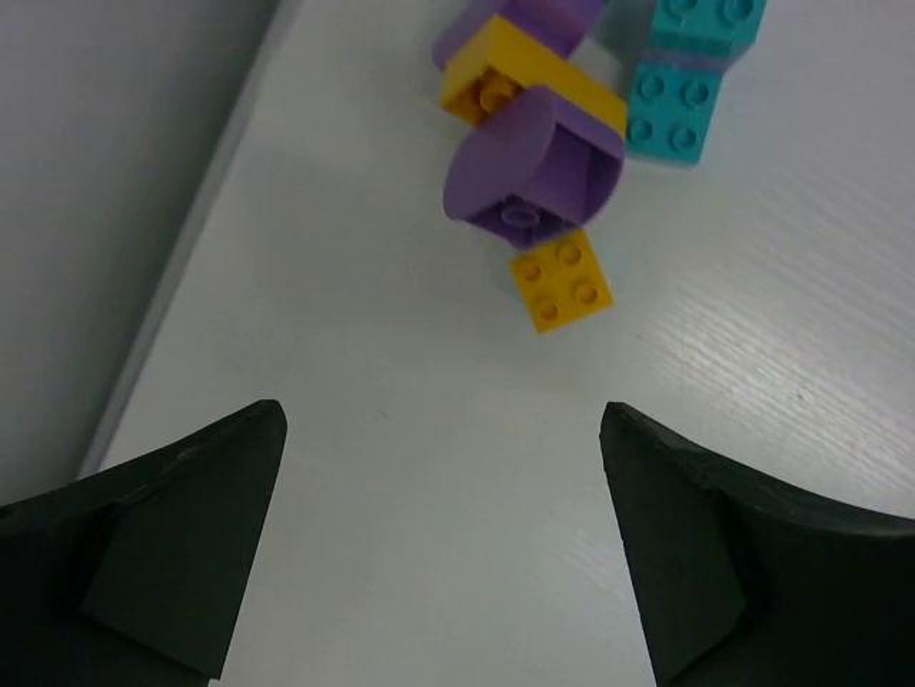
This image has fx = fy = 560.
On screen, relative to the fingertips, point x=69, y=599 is lower.
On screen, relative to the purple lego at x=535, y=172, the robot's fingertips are lower.
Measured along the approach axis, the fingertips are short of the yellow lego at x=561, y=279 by 7.3 centimeters.
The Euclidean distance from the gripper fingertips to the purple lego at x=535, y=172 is 8.3 centimeters.
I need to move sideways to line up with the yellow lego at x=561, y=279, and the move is 4.4 centimeters right.
